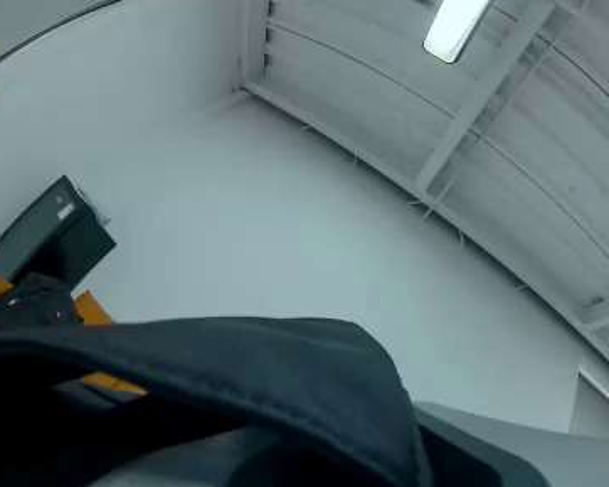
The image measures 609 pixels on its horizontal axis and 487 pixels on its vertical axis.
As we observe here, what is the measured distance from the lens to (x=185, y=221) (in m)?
1.744

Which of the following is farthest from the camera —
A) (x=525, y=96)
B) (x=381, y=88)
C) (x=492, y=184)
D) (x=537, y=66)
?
(x=381, y=88)

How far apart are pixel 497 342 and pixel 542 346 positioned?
568mm

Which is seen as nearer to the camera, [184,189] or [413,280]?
[413,280]

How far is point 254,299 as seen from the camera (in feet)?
4.952

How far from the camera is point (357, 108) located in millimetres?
2003

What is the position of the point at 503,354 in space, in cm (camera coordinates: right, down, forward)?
(142.7, 81.0, 135.0)

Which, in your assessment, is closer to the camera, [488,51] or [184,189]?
[488,51]

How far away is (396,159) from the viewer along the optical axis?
6.398 ft

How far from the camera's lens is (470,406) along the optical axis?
3.816 ft

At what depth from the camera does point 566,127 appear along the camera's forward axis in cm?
93.7

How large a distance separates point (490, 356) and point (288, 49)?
9.888 ft

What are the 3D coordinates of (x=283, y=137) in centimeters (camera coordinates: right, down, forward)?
(-21.1, -94.0, 227.2)

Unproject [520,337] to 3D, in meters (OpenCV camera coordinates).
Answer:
(1.672, 0.729, 1.419)

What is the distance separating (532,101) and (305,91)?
186.8cm

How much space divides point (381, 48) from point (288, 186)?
47.33 inches

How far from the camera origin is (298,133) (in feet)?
7.614

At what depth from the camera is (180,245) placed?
5.424 ft

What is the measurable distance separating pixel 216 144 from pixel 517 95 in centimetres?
221.3

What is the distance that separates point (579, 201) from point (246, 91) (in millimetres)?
3040

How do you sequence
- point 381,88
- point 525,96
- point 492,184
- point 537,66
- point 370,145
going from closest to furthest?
point 537,66, point 525,96, point 492,184, point 381,88, point 370,145

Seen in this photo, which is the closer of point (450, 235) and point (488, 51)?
point (488, 51)

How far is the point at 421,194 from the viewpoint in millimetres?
1833
